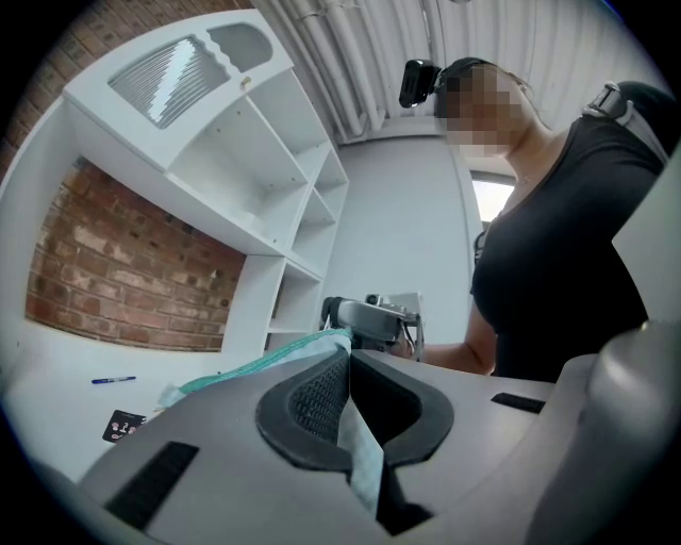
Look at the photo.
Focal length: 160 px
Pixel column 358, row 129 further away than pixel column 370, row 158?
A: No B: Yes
A
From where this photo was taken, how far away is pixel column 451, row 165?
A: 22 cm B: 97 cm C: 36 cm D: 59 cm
B
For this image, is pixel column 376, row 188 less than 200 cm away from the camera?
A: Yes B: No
A
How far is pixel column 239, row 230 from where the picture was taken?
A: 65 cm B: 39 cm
B
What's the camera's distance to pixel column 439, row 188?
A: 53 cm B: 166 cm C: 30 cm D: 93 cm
D
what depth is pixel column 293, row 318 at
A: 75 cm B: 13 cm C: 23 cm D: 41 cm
A
